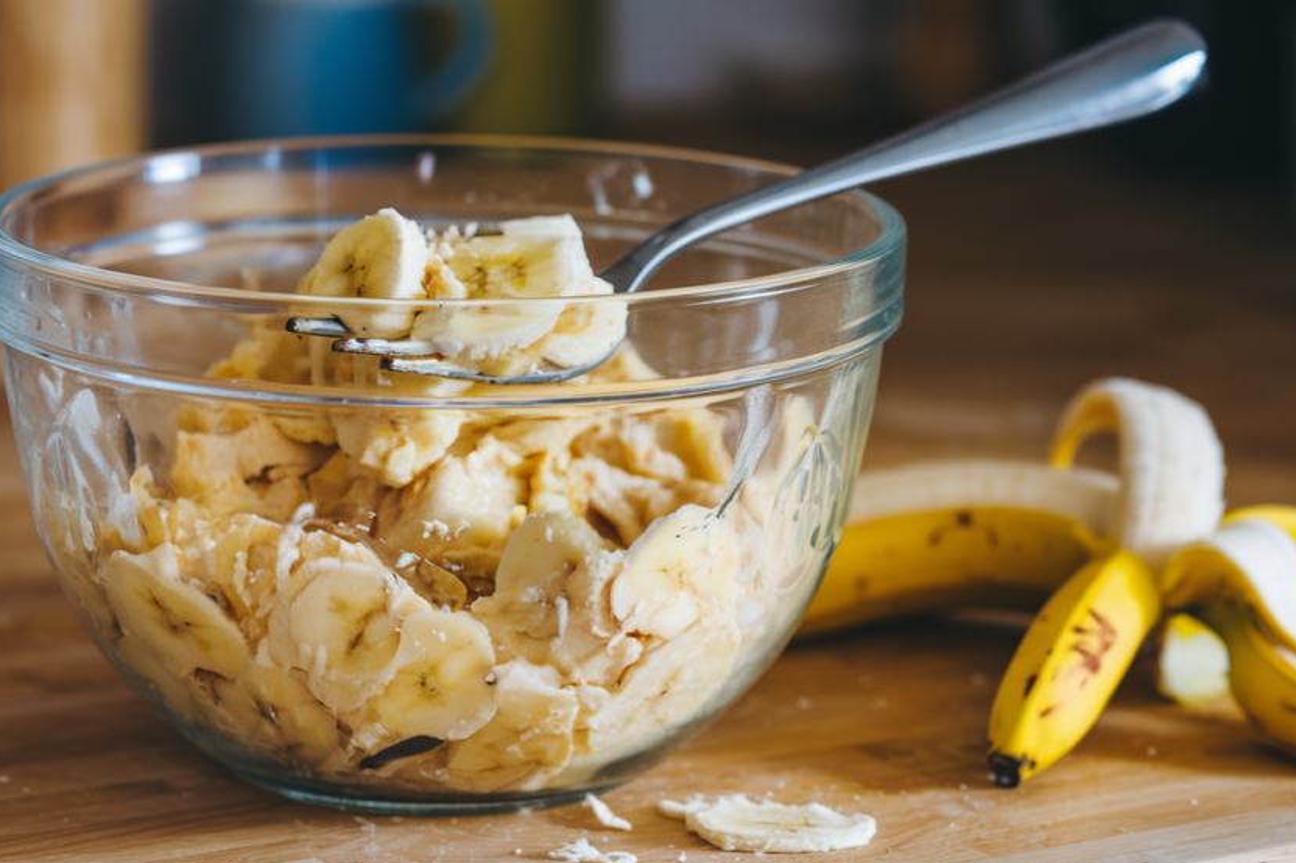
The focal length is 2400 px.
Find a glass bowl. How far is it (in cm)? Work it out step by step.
Position in the image: (419, 488)
Edges: (17, 436), (846, 488)
Span in the image = √((846 - 17)² + (488 - 436)²) = 831 px
True span ≈ 16.3 cm
Depth = focal length × true span / span in the image = 2400 × 16.3 / 831 = 47.1 cm
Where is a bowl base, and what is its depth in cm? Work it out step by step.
Position in the image: (424, 806)
Edges: (239, 773), (609, 789)
Span in the image = √((609 - 239)² + (789 - 773)²) = 370 px
True span ≈ 7.5 cm
Depth = focal length × true span / span in the image = 2400 × 7.5 / 370 = 48.6 cm
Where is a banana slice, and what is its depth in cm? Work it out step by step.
Position in the image: (770, 824)
Edges: (659, 812), (874, 835)
Span in the image = √((874 - 659)² + (835 - 812)²) = 216 px
True span ≈ 4.3 cm
Depth = focal length × true span / span in the image = 2400 × 4.3 / 216 = 47.8 cm
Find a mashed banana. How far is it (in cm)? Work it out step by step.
Position in the image: (441, 549)
Edges: (97, 561), (792, 549)
Span in the image = √((792 - 97)² + (561 - 549)²) = 695 px
True span ≈ 13.4 cm
Depth = focal length × true span / span in the image = 2400 × 13.4 / 695 = 46.3 cm
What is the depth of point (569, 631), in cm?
45.8
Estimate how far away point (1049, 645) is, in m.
0.523
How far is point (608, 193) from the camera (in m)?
0.585
